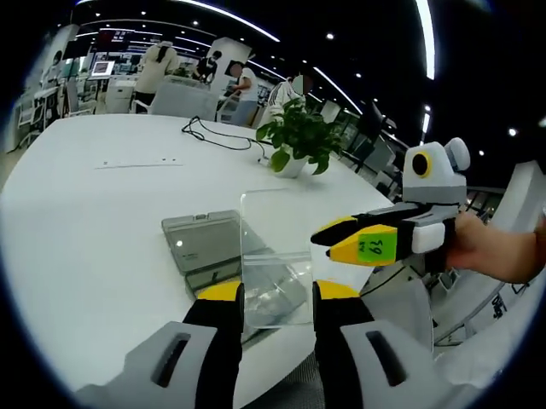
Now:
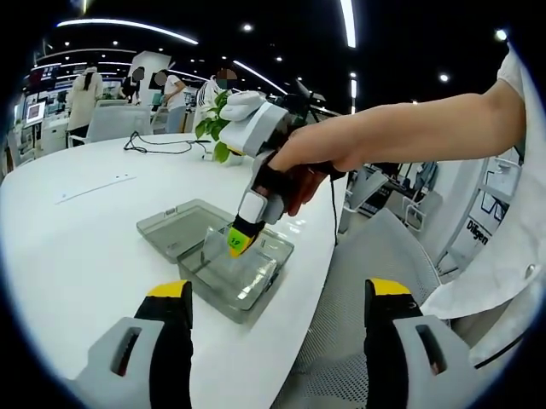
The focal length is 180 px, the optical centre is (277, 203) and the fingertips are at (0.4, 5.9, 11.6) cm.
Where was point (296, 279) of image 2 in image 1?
[301, 324]
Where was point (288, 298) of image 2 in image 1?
[285, 341]
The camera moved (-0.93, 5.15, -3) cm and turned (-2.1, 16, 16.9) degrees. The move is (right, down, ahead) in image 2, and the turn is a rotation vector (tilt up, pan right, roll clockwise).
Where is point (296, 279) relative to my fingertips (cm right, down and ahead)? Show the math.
In image 1: (301, 324)
Lens distortion: too large to triangulate
Depth by eye: about 29.4 cm
Right of the camera: about 3.4 cm
Down from the camera: about 13.2 cm
From the fingertips = (right, down, depth) - fingertips = (3.4, 13.2, 29.4) - (0.4, 5.9, 11.6) = (3.0, 7.3, 17.8) cm
Would closing now pinch that exact spot? no
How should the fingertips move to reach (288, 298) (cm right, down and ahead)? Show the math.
In image 1: (285, 341)
Lens distortion: too large to triangulate
Depth by eye: about 25.0 cm
Right of the camera: about 1.8 cm
Down from the camera: about 14.7 cm
From the fingertips = (right, down, depth) - fingertips = (1.8, 14.7, 25.0) - (0.4, 5.9, 11.6) = (1.4, 8.8, 13.4) cm
Would closing now pinch that exact spot? no
